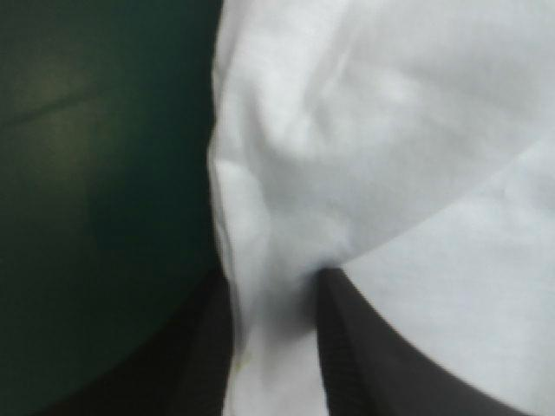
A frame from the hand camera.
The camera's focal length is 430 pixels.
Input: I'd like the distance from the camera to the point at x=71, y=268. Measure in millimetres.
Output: 120mm
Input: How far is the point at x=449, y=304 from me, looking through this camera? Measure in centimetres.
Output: 12.2cm
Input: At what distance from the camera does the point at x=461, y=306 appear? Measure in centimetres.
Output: 12.1cm
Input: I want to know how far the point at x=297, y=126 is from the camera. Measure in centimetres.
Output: 10.6cm
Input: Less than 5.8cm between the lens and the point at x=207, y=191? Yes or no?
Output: no
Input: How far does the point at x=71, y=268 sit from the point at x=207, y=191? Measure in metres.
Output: 0.045m
